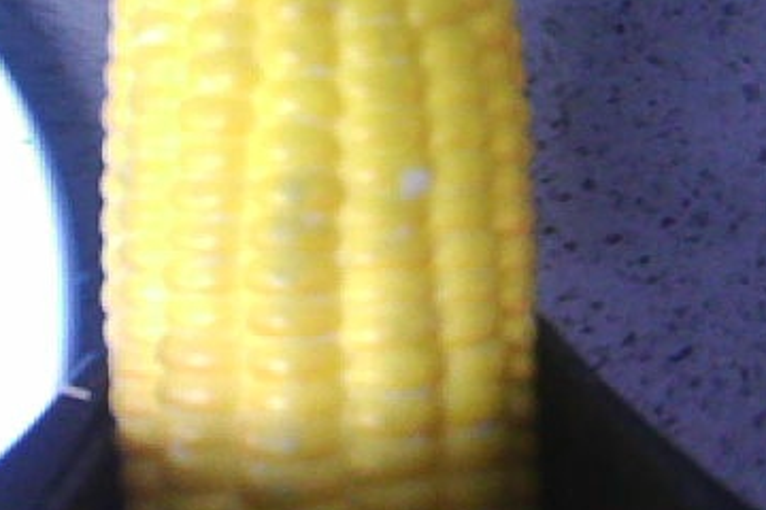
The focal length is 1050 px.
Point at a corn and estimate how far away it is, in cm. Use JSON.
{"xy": [320, 239], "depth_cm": 8.5}
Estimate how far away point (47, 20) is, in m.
0.229
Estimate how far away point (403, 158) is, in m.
0.088
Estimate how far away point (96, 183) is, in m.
0.222
